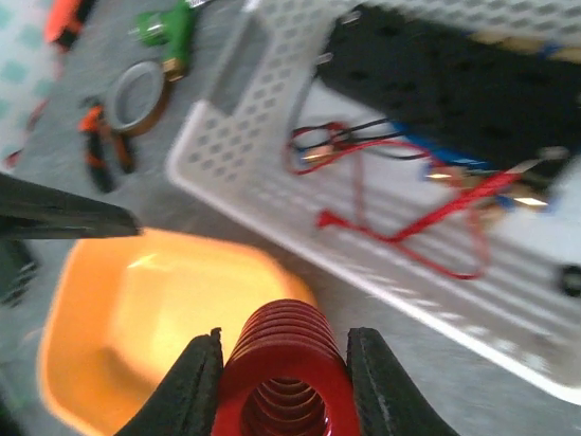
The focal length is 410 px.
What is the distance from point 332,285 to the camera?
317mm

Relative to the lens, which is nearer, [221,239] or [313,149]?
[313,149]

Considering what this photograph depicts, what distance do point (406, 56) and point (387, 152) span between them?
0.07 metres

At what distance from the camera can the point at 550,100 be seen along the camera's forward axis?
9.75 inches

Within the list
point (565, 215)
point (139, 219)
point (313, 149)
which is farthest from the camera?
point (139, 219)

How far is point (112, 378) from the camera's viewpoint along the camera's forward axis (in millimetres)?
384

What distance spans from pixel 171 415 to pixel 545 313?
25.2 centimetres

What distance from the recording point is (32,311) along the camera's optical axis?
48.3 cm

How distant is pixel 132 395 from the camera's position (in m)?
0.37

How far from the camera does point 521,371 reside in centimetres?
18.3

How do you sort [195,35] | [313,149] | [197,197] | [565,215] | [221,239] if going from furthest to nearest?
[195,35] > [197,197] > [221,239] > [313,149] > [565,215]

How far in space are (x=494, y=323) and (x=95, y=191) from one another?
432 millimetres

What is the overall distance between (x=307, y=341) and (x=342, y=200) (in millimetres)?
242

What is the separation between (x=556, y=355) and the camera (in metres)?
0.24

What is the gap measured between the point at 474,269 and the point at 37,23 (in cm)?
66.9

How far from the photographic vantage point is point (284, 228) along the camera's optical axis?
1.121 feet

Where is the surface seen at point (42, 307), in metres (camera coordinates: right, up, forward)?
(-0.295, -0.107, 0.475)

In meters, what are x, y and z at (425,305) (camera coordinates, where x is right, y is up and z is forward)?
(0.076, -0.049, 0.236)

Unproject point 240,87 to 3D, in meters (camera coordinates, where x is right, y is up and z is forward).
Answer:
(-0.040, 0.105, 0.328)

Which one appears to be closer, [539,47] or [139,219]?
[539,47]

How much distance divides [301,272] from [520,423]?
17.0 centimetres

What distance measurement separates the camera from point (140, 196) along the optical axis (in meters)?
0.44

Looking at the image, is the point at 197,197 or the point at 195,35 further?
the point at 195,35
